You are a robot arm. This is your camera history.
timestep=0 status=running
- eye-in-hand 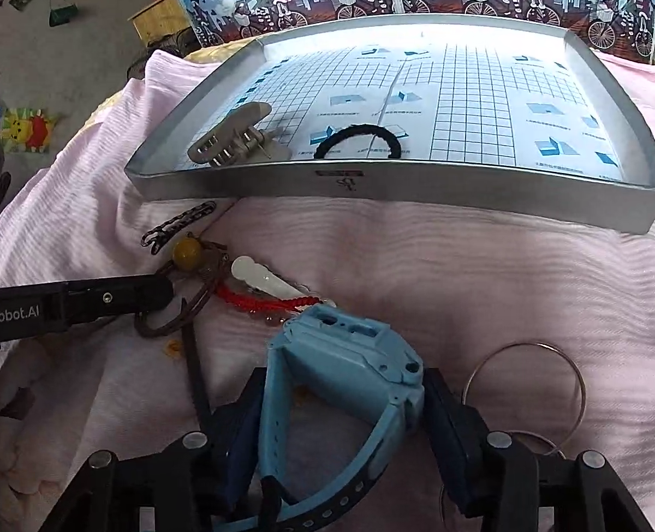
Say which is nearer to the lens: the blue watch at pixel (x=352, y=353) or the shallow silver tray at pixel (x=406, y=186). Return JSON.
{"answer": "blue watch"}

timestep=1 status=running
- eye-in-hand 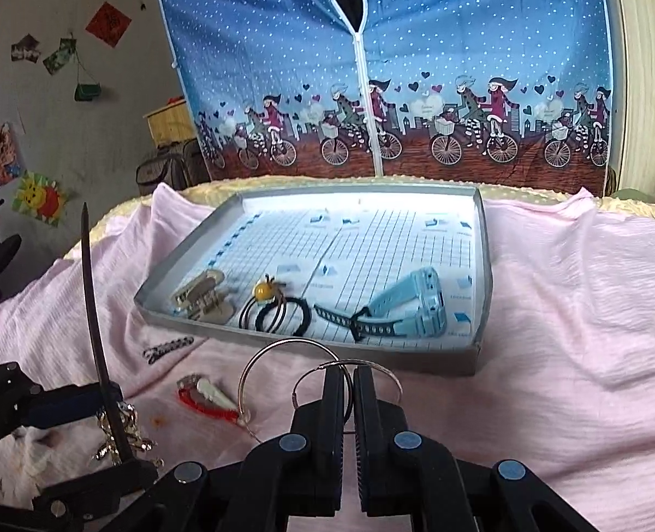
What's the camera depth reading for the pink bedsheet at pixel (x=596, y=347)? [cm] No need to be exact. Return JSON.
{"answer_cm": 18}

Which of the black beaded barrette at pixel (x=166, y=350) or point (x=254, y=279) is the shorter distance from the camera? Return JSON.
{"answer": "black beaded barrette at pixel (x=166, y=350)"}

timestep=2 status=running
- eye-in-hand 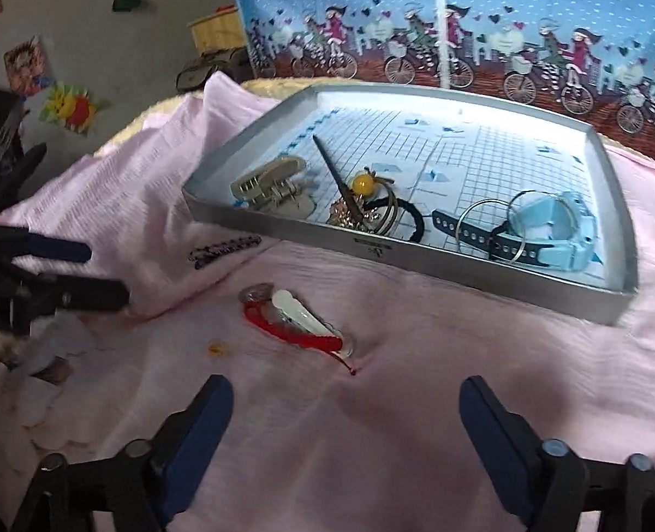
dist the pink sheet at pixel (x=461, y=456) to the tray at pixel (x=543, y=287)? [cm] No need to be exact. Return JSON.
{"answer_cm": 10}

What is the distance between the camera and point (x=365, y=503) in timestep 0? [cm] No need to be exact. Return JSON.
{"answer_cm": 8}

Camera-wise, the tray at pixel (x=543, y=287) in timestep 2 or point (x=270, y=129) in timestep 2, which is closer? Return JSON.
{"answer": "tray at pixel (x=543, y=287) in timestep 2"}

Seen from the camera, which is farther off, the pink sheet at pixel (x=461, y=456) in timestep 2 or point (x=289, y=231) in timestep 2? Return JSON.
{"answer": "point (x=289, y=231) in timestep 2"}

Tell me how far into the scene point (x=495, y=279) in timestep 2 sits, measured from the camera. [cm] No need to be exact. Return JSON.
{"answer_cm": 17}

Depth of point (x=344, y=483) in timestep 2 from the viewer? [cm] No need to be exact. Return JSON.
{"answer_cm": 11}

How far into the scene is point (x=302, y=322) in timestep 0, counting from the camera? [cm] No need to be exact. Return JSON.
{"answer_cm": 11}

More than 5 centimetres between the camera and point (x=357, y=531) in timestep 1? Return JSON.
{"answer": true}

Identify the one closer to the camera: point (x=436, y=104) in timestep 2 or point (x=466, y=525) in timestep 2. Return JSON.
{"answer": "point (x=466, y=525) in timestep 2"}

